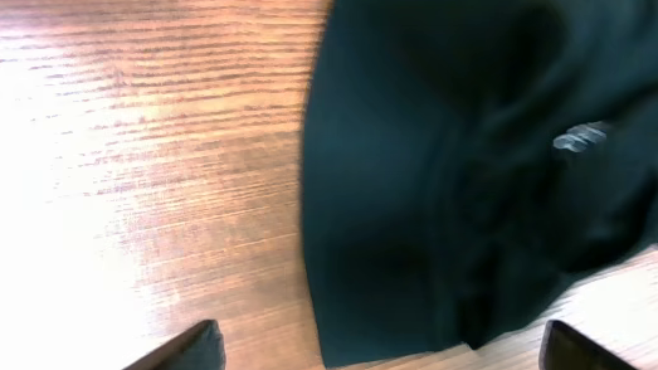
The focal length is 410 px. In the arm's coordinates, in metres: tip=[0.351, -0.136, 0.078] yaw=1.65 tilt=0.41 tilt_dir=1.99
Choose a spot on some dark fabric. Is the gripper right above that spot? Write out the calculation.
Dark fabric: at (487, 63)
Where the gripper would land: (303, 211)
Error right in the image ~ 0.087 m
Error up in the image ~ 0.061 m
Image right, in the arm's axes = (cos(yaw), sin(yaw)) = (cos(1.65), sin(1.65)) = (-0.079, 0.997)
Image up, in the arm's axes = (-sin(yaw), cos(yaw)) = (-0.997, -0.079)
Move = error right * image right + error up * image up = 0.087 * (-0.079, 0.997) + 0.061 * (-0.997, -0.079) = (-0.068, 0.082) m
Target = tip + move = (0.351, -0.136) + (-0.068, 0.082) = (0.283, -0.054) m
Length of the move = sqrt((-0.068)**2 + 0.082**2) = 0.107 m
Lined up (within 0.02 m)? 0.107 >= 0.02, so no
